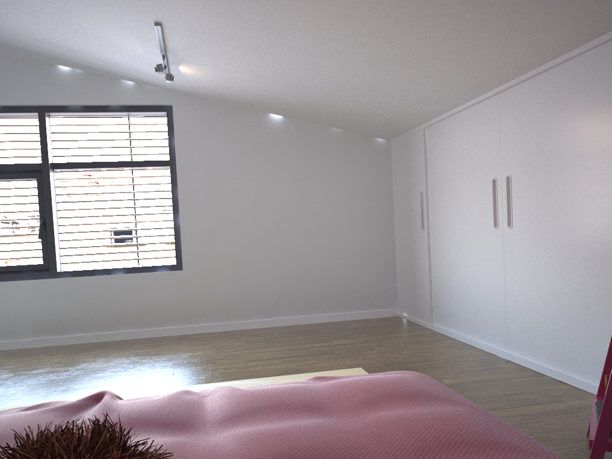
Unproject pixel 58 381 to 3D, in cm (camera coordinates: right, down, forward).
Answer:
(-164, 100, 348)

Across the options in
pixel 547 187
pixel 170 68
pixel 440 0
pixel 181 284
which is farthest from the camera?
pixel 181 284

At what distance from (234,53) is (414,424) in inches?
122

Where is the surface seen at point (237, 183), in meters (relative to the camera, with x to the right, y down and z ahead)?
(-0.65, -0.43, 5.06)

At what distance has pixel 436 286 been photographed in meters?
4.52

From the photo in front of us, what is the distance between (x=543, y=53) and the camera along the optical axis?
2.87m

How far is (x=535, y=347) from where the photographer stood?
3.20m

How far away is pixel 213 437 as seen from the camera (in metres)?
1.19

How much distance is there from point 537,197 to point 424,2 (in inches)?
52.1

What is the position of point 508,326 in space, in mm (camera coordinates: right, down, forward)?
(1331, 638, 3479)

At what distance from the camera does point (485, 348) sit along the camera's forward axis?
12.1 ft

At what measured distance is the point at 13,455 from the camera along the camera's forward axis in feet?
1.26

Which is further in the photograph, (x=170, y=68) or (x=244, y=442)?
(x=170, y=68)

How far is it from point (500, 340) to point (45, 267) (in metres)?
3.92

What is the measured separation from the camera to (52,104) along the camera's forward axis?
15.6 feet

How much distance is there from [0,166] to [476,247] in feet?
13.4

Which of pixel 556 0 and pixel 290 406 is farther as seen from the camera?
pixel 556 0

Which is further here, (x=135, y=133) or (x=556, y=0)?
(x=135, y=133)

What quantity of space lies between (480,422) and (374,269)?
13.6 feet

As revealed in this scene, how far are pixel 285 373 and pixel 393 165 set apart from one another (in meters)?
2.67

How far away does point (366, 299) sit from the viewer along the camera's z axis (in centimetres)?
530

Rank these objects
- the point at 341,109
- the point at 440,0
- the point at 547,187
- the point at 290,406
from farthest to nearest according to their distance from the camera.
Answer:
the point at 341,109 → the point at 547,187 → the point at 440,0 → the point at 290,406

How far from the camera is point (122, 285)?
4.83m
